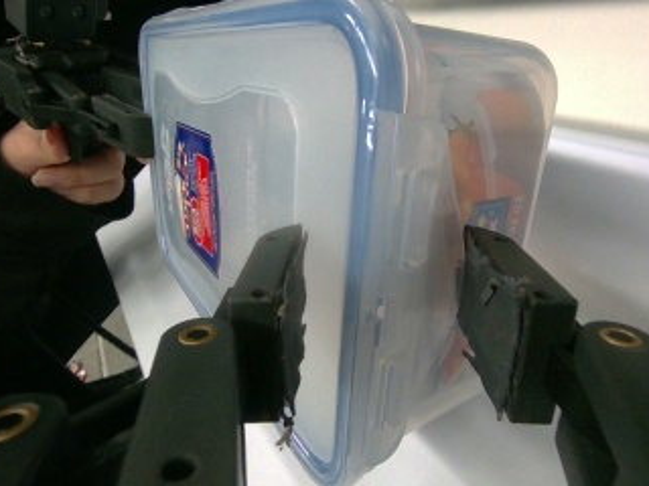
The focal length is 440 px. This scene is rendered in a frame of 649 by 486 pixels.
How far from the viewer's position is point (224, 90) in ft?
0.470

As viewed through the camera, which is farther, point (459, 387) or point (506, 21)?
point (506, 21)

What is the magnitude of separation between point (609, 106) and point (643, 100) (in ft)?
0.044

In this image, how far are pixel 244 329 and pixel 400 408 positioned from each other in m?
0.049

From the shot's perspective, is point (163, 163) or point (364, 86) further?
point (163, 163)

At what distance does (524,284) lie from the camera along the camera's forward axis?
7.4 centimetres

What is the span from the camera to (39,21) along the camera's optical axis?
0.872 feet

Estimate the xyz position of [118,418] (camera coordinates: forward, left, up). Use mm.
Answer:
(62, 29, -25)

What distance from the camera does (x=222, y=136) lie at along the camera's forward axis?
0.155m

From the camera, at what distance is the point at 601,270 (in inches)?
6.92

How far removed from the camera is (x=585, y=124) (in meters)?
0.209

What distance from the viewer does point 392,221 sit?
81 mm

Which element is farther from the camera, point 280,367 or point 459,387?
point 459,387

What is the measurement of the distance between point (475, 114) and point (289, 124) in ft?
0.134

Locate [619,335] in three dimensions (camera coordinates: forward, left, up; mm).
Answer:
(67, -46, -14)

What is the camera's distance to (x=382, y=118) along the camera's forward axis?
0.243 feet

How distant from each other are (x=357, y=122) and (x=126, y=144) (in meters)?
0.192
